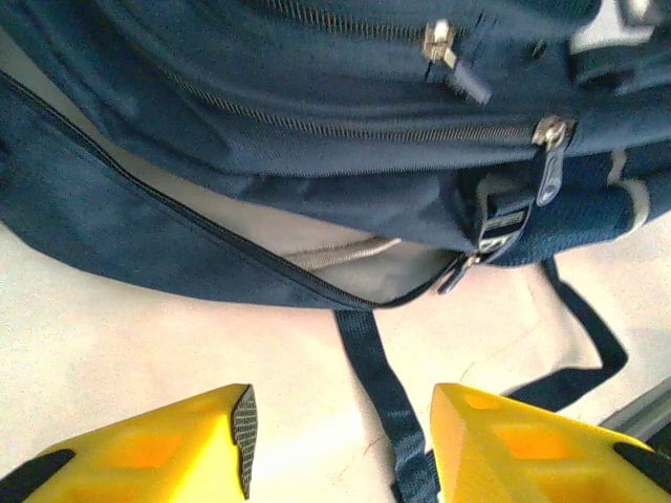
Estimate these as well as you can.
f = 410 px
The image puts point column 376, row 472 at a depth of 23.5cm.
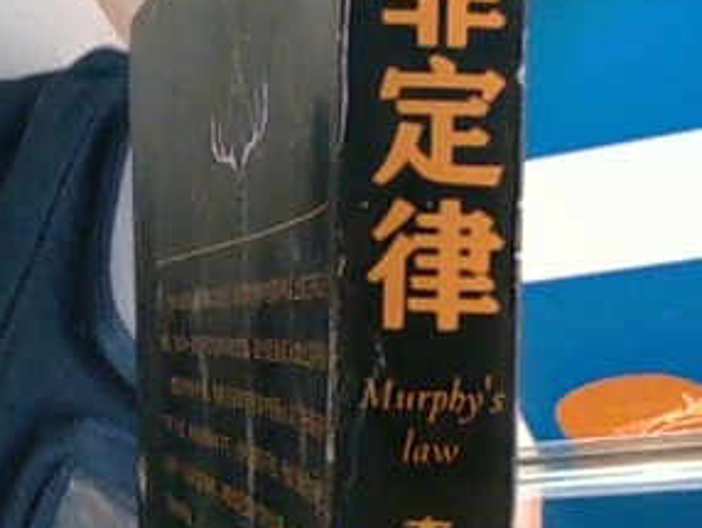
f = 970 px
The image puts point column 482, row 15 at a depth of 6.5cm.
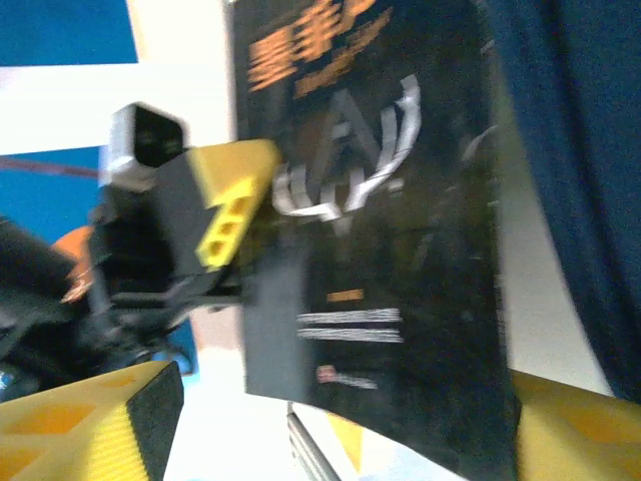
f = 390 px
The image puts point column 132, row 55 at a depth of 54.5cm.
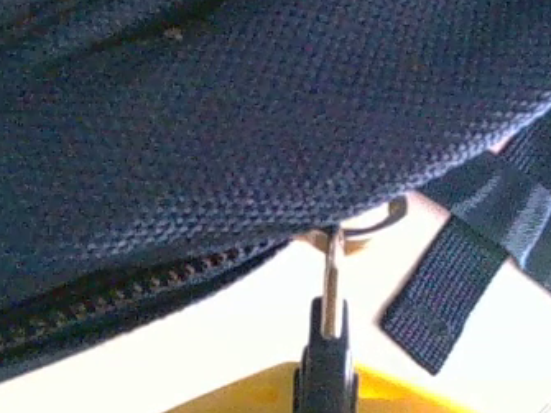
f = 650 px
The image puts point column 481, row 218 at a depth of 19.0cm.
